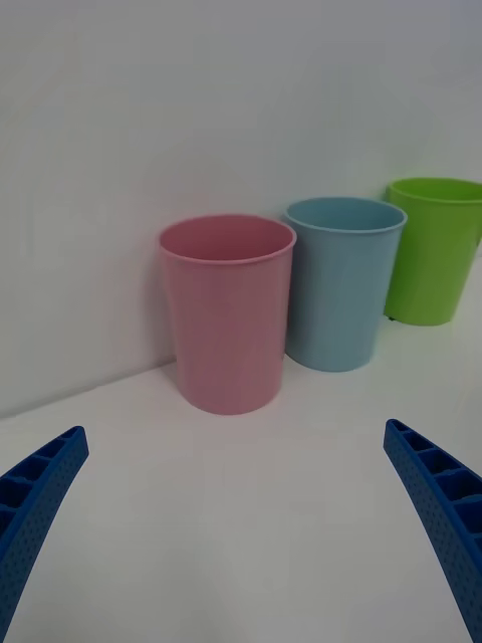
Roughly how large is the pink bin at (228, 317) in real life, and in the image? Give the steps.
True size: about 26.5 cm
Edge pixels: (227, 215), (227, 414)
Apparent size = 414 - 215 = 199 px
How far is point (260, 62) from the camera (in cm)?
49.0
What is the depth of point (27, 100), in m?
0.40
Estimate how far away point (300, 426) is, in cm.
50.7
